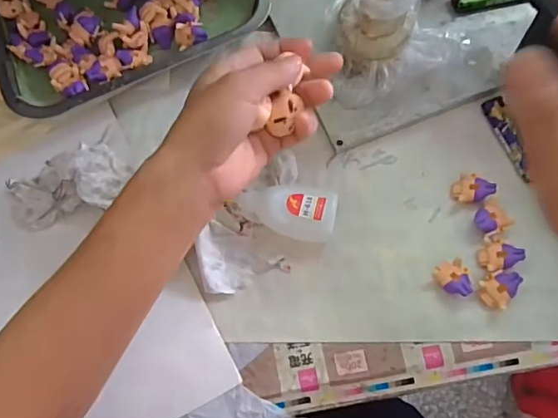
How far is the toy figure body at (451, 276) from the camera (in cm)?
37.0
